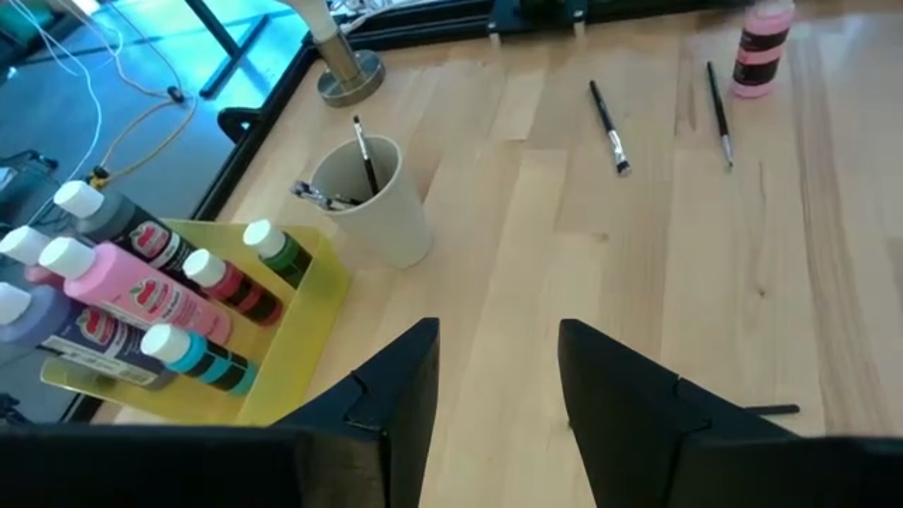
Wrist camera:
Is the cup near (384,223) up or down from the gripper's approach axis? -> Down.
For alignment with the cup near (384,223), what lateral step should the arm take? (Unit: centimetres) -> Left: 6.9 centimetres.
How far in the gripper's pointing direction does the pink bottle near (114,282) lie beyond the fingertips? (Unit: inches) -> Approx. 9.1 inches.
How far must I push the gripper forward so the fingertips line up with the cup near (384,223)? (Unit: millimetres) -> Approx. 262 millimetres.
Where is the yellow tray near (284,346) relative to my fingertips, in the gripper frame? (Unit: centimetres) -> Left: 14.9 centimetres; down: 13.6 centimetres; forward: 22.2 centimetres.
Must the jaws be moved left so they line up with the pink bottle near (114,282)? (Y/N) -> Y.
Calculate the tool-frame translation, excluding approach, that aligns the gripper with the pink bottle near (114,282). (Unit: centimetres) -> Left: 28.1 centimetres; down: 8.5 centimetres.
